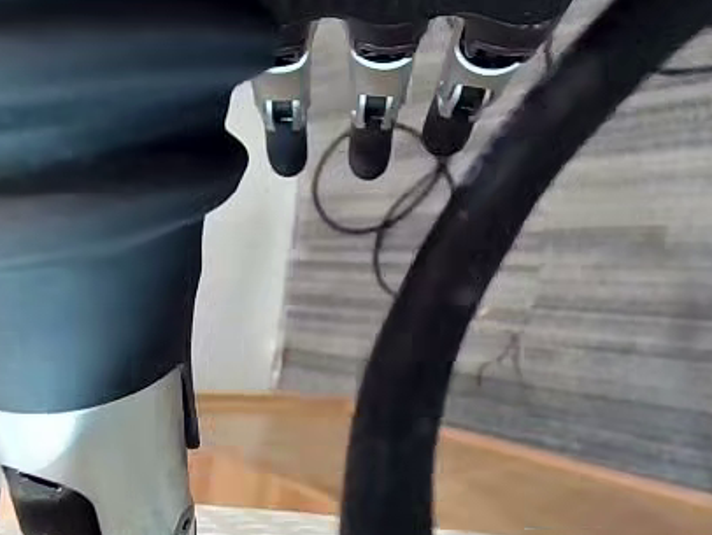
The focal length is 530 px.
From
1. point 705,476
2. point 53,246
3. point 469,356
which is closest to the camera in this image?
point 53,246

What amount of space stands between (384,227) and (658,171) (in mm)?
298

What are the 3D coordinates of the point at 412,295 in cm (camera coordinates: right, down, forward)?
(0.5, 0.3, 5.0)

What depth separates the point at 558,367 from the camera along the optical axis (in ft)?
1.865

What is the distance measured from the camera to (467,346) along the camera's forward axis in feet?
2.058

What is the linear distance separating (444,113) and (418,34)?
63mm

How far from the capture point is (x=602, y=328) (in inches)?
21.81

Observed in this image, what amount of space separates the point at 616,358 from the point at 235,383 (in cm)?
44.3

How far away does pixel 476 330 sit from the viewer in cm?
62.3

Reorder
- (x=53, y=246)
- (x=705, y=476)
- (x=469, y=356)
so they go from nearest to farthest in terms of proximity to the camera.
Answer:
(x=53, y=246)
(x=705, y=476)
(x=469, y=356)

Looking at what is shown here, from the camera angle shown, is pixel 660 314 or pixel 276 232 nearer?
pixel 660 314

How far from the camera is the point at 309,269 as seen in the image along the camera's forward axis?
77.4cm

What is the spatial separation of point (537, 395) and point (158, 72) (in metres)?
0.591

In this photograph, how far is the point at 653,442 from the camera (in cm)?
51.1

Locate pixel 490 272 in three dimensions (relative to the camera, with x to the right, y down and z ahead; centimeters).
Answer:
(1.2, 0.1, 5.0)

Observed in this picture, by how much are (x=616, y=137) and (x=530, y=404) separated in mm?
283

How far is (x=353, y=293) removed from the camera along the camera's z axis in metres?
0.726

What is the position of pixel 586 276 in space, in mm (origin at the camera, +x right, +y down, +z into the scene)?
(228, 10, 571)

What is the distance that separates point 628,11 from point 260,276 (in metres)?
0.702

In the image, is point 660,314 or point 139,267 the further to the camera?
point 660,314

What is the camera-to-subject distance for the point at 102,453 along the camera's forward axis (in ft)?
0.166

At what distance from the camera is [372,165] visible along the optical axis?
0.188m

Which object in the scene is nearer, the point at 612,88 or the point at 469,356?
the point at 612,88
